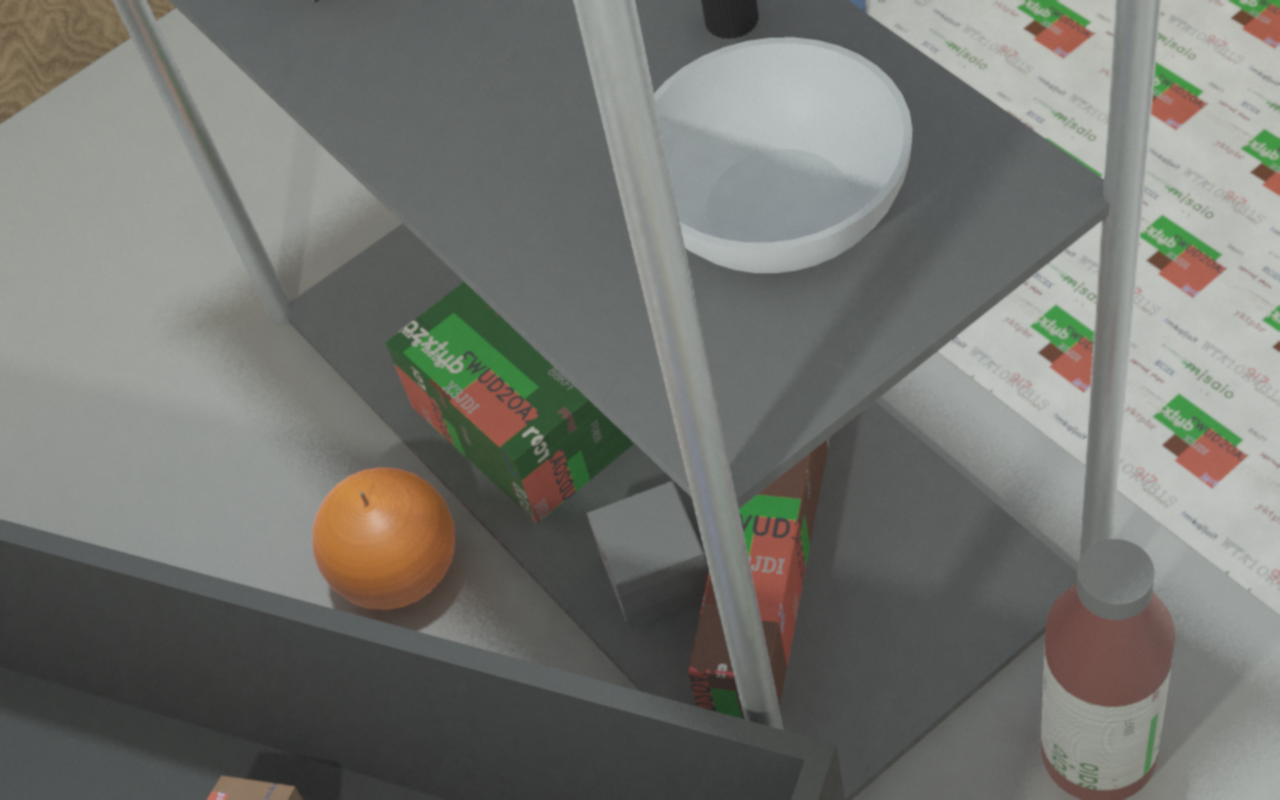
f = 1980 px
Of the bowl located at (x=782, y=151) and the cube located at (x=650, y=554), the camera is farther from the cube.
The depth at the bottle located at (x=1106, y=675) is eighty-one centimetres.
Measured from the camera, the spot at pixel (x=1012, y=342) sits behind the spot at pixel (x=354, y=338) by one hundred seven centimetres.
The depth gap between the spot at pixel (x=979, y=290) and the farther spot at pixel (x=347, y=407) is thirty-nine centimetres.
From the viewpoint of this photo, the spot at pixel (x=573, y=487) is one hundred four centimetres away.
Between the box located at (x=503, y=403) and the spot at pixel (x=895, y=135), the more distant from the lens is the box located at (x=503, y=403).
